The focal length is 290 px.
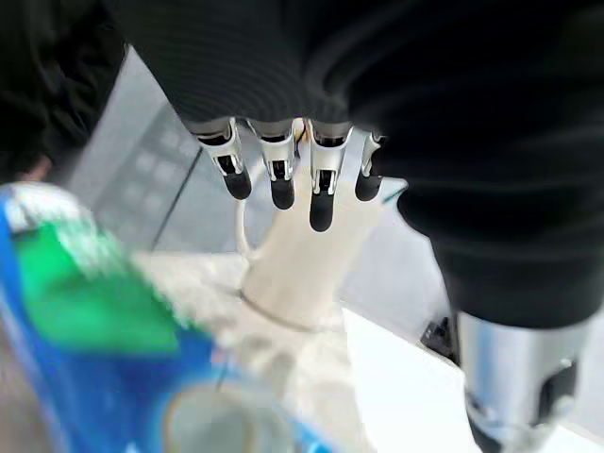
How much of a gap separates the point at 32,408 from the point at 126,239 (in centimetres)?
54.0

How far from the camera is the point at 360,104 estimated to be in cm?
6.1

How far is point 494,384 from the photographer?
0.076 metres

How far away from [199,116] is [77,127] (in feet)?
1.672

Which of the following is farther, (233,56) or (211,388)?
(211,388)

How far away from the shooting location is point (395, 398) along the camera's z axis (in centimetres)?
41.6

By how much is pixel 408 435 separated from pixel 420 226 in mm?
442

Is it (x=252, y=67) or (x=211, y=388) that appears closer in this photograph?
(x=252, y=67)

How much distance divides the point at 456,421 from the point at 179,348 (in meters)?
0.434

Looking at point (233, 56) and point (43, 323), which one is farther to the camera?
point (43, 323)

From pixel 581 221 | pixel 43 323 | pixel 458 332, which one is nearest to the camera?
pixel 581 221

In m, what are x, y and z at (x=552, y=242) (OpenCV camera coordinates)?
(0.042, -0.001, 0.050)

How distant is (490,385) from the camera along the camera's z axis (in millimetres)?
78

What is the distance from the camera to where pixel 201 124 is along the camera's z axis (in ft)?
0.345

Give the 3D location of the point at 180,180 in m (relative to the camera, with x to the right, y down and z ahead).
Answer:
(-0.262, -0.134, 0.609)

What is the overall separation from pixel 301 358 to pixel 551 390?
9.3cm

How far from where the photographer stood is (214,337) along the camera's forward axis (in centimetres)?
11.6

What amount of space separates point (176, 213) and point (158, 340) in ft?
1.723

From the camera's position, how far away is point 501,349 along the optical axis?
2.51 inches

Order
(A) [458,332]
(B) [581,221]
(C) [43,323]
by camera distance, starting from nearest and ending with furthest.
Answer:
(B) [581,221] < (A) [458,332] < (C) [43,323]

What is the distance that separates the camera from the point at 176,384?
0.124 m

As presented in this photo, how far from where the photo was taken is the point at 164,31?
0.061 metres

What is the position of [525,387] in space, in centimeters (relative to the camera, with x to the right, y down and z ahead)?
(5.3, 3.5, 7.2)
